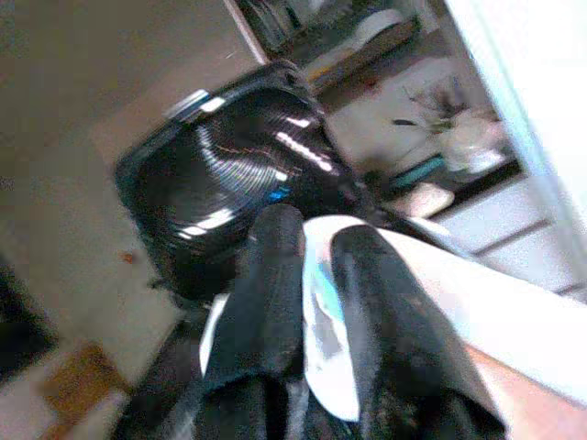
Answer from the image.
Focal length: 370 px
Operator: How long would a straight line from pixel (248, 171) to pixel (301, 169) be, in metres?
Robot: 0.102 m
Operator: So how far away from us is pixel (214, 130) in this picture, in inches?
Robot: 27.8 in
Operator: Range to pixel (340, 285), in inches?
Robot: 3.2 in
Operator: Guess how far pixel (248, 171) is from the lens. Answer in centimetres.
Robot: 71.1 cm
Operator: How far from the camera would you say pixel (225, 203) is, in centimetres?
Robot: 72.3 cm
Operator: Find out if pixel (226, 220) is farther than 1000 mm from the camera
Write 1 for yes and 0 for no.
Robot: 0
